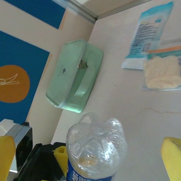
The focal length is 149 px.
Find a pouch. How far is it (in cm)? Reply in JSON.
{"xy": [75, 75], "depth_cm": 48.3}
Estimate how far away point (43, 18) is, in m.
0.620
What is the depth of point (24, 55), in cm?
61.2
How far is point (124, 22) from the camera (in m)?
0.485
